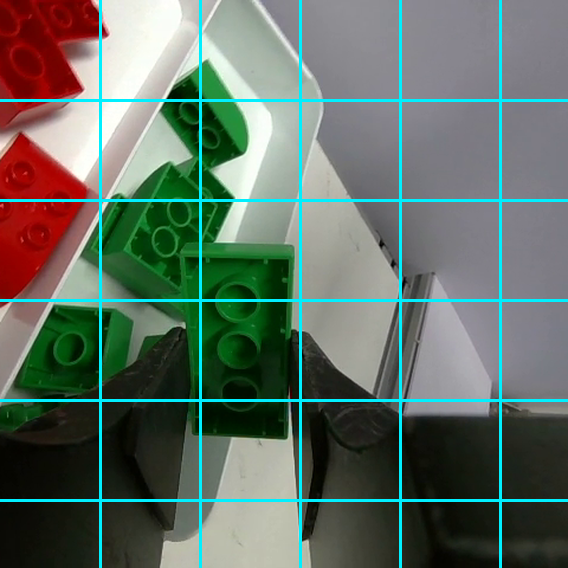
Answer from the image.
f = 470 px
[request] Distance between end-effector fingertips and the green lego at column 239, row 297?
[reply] 20 mm.
